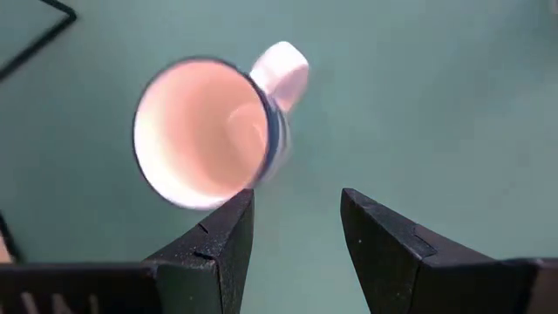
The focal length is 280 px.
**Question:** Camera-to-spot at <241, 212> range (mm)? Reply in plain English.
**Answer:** In camera coordinates, the spot at <241, 212> has a depth of 82mm.

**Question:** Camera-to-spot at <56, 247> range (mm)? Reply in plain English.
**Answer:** In camera coordinates, the spot at <56, 247> has a depth of 341mm.

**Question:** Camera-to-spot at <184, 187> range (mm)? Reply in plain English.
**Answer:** In camera coordinates, the spot at <184, 187> has a depth of 166mm.

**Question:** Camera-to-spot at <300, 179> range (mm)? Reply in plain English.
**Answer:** In camera coordinates, the spot at <300, 179> has a depth of 257mm.

